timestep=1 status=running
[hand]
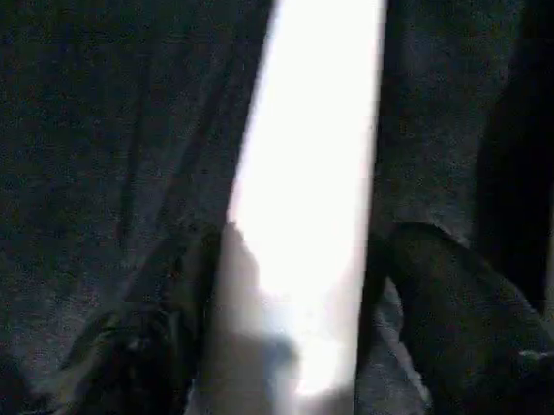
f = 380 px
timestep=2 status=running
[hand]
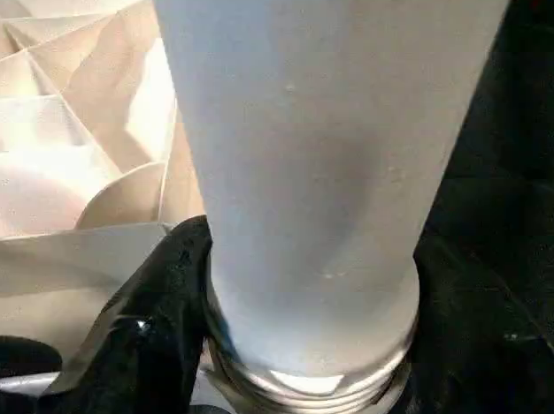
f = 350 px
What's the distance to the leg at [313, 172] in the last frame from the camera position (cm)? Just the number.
4.8
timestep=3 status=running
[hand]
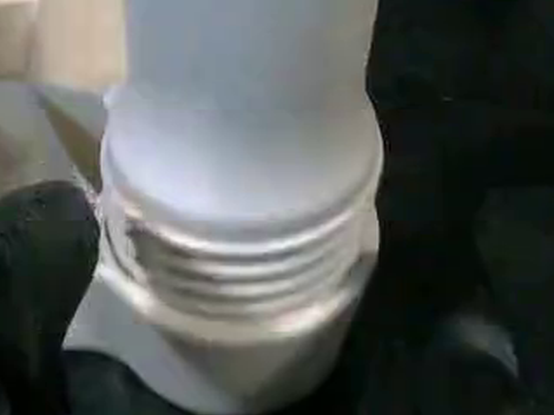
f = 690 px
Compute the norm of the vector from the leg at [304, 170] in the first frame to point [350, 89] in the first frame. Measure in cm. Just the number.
2.8
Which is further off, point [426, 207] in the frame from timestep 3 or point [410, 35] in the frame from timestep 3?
point [410, 35] in the frame from timestep 3
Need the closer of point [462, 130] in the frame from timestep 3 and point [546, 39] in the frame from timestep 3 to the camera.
point [462, 130] in the frame from timestep 3
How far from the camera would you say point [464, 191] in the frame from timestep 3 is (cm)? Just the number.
17.8
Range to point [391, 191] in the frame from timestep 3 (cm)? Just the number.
17.6
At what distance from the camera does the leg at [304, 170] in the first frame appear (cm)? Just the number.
9.5
